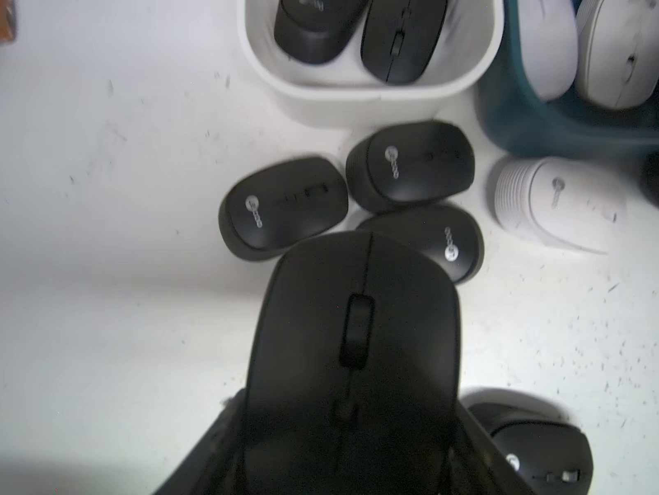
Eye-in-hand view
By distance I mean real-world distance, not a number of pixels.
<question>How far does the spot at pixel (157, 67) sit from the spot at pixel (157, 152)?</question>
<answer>about 70 mm</answer>
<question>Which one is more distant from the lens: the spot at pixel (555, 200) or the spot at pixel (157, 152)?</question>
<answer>the spot at pixel (157, 152)</answer>
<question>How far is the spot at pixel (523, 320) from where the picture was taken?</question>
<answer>about 211 mm</answer>
